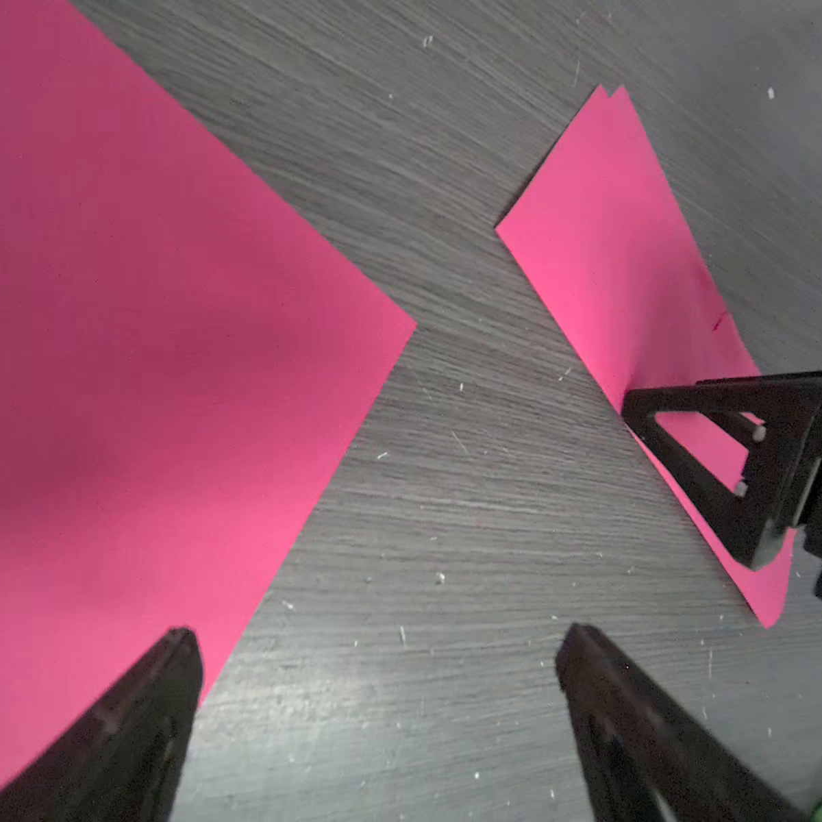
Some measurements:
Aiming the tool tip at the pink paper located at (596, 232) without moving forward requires 106mm right and 54mm up.
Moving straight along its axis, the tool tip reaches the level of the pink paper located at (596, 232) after 166mm.
